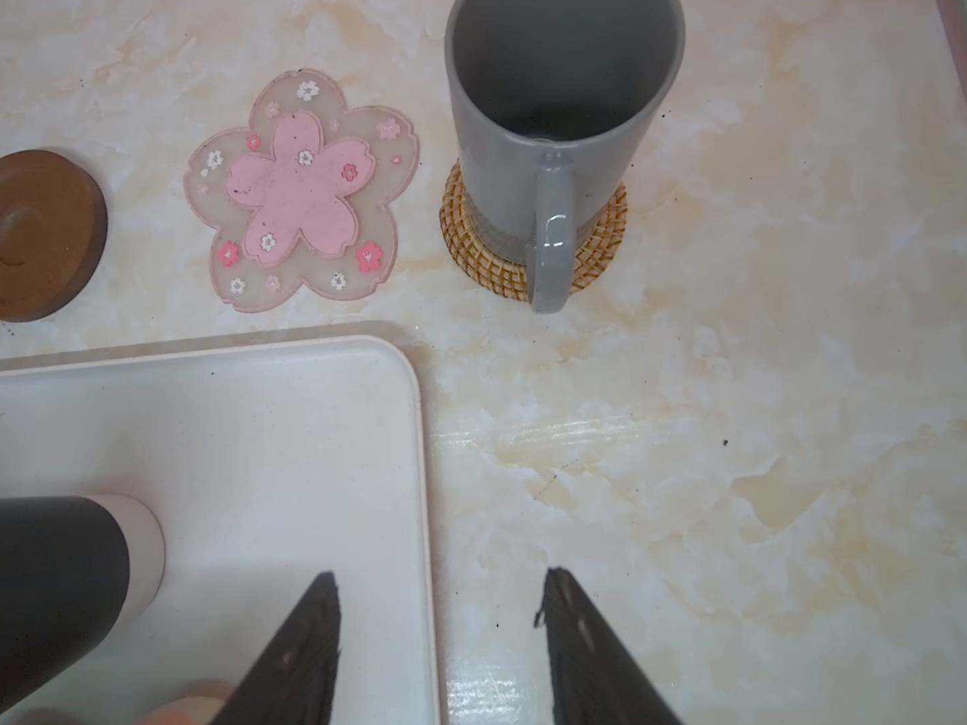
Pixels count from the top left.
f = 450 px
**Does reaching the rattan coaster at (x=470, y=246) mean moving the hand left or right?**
Right

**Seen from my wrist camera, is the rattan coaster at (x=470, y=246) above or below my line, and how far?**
0.014 metres up

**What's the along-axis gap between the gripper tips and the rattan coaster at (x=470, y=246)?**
Roughly 0.199 metres

